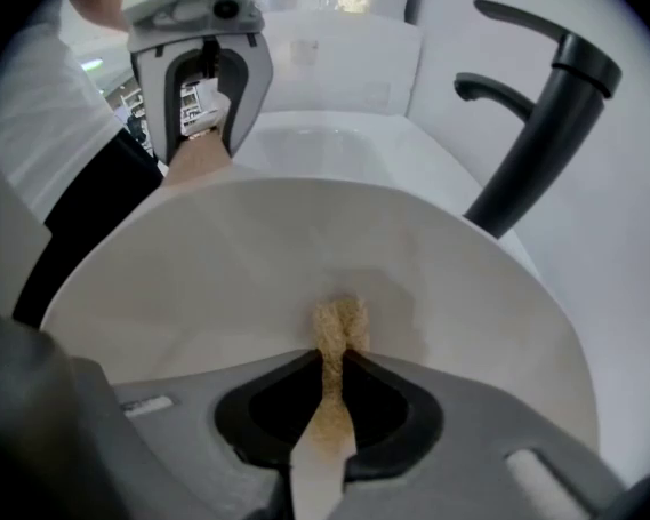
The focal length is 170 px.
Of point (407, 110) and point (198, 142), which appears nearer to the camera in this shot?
point (198, 142)

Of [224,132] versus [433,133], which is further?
[433,133]

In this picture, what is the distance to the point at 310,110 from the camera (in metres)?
0.321

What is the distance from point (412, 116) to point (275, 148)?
32.5 centimetres

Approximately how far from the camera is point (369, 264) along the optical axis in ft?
0.355

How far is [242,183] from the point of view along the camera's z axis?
89 millimetres

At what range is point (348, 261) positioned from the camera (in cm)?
11.0

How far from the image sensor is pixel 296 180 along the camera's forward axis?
9.0 centimetres

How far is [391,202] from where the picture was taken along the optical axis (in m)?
0.089

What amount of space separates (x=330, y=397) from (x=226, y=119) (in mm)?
211

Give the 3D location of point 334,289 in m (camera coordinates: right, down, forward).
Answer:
(0.006, 0.021, 0.117)

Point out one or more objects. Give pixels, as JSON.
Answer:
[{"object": "pan", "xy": [254, 256]}]

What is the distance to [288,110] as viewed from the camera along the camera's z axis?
32.2 cm

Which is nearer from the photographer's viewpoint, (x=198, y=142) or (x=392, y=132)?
(x=198, y=142)

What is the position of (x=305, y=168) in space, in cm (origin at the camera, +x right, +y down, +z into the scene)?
(-3.3, -14.9, 26.3)

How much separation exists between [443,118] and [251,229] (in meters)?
0.372

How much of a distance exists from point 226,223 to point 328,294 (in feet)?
0.267

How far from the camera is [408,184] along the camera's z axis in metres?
0.176
